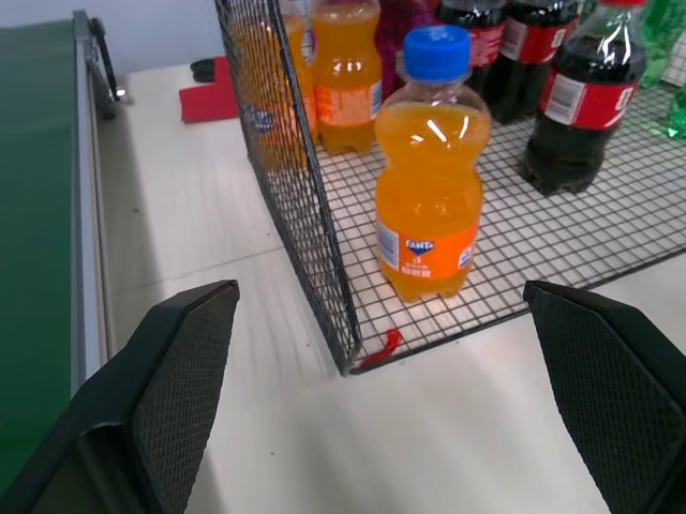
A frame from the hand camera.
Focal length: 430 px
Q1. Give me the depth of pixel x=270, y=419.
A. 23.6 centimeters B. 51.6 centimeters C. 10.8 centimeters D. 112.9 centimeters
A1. A

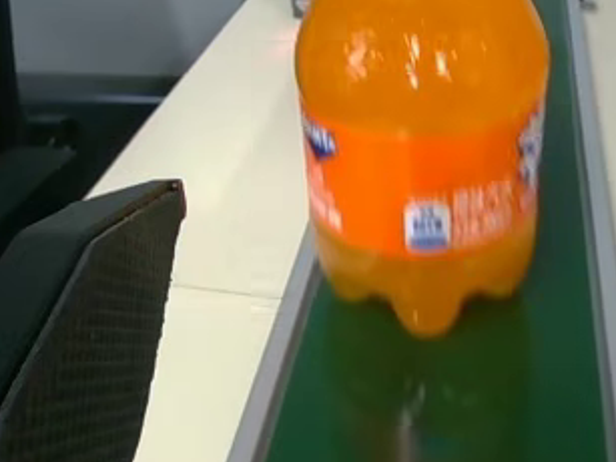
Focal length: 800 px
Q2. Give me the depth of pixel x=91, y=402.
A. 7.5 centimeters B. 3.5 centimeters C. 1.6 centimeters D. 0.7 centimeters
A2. A

